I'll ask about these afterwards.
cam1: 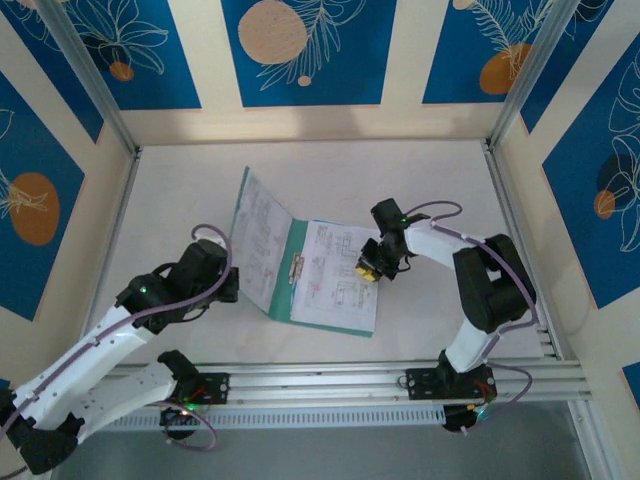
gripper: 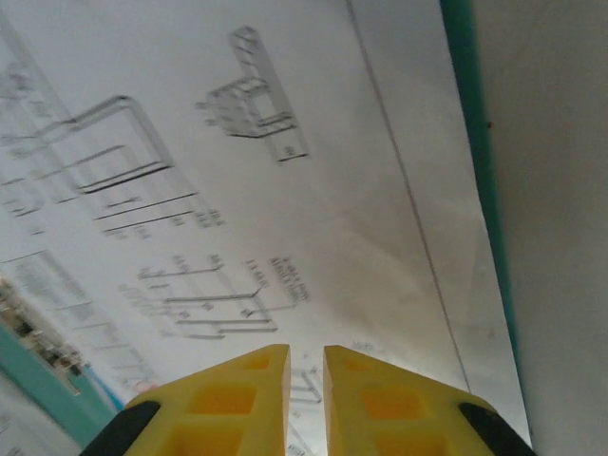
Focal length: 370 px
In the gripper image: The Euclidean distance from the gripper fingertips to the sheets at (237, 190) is 46 mm.
